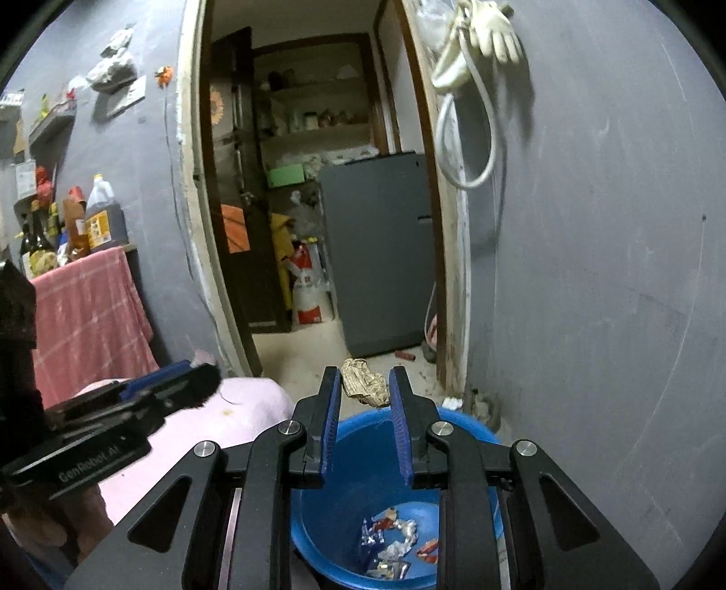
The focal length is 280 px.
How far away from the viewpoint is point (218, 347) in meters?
0.774

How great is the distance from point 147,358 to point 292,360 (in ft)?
2.645

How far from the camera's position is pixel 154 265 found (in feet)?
2.155

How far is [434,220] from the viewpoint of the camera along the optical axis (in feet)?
2.750

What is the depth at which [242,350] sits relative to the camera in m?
0.842

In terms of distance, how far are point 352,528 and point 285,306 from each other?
140.6 cm

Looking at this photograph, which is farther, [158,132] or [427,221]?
[427,221]

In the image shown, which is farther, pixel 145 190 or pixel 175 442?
pixel 145 190

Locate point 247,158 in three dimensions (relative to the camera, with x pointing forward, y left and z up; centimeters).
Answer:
(131.6, 62.9, 80.5)

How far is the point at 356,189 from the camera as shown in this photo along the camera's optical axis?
3.305 ft

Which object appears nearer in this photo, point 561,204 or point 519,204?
point 561,204

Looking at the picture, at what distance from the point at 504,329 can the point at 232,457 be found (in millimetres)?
840

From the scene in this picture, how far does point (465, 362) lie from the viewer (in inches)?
34.62

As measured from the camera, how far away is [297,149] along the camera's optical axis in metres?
1.713

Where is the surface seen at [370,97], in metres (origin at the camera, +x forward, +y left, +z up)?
(1.561, -0.067, 1.425)

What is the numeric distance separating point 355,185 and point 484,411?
937mm

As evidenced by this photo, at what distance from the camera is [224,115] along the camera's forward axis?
119.5cm

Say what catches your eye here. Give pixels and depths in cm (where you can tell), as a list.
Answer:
- crumpled brown scrap [365, 385]: 11.7 cm
- grey fridge [377, 254]: 110.7 cm
- pink towel [90, 317]
- grey wall [613, 295]
